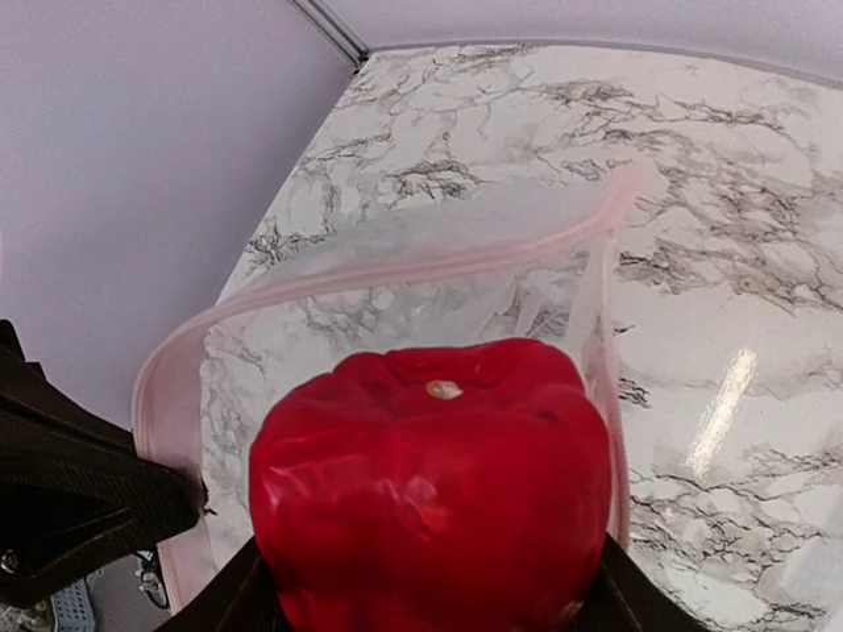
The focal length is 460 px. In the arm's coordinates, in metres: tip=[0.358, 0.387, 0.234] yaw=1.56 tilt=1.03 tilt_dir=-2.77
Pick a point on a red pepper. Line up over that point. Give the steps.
Red pepper: at (431, 486)
Where the gripper would land: (415, 542)
Offset right in the picture: about 0.023 m
Offset up in the picture: about 0.009 m
Picture right, in the arm's axes = (cos(yaw), sin(yaw)) = (cos(1.56), sin(1.56)) = (0.011, 1.000)
Picture up, in the arm's axes = (-sin(yaw), cos(yaw)) = (-1.000, 0.011)
Move = offset right * picture right + offset up * picture up = 0.023 * (0.011, 1.000) + 0.009 * (-1.000, 0.011) = (-0.009, 0.023) m
Goal = tip + move = (0.358, 0.387) + (-0.009, 0.023) = (0.349, 0.410) m
Length of the move = sqrt((-0.009)^2 + 0.023^2) = 0.025 m
Lined up before the move (within 0.02 m)? 0.025 >= 0.02, so no
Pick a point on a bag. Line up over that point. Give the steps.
Bag: at (510, 262)
Where the gripper would land: (415, 542)
Offset right in the picture: about -0.038 m (measured in the arm's xy plane; from this camera angle, the point appears right of the landing spot)
Offset up in the picture: about 0.205 m
Picture right, in the arm's axes = (cos(yaw), sin(yaw)) = (cos(1.56), sin(1.56)) = (0.011, 1.000)
Picture up, in the arm's axes = (-sin(yaw), cos(yaw)) = (-1.000, 0.011)
Move = offset right * picture right + offset up * picture up = -0.038 * (0.011, 1.000) + 0.205 * (-1.000, 0.011) = (-0.205, -0.036) m
Goal = tip + move = (0.358, 0.387) + (-0.205, -0.036) = (0.153, 0.351) m
Length of the move = sqrt((-0.205)^2 + (-0.036)^2) = 0.208 m
Lined up before the move (within 0.02 m)? 0.208 >= 0.02, so no
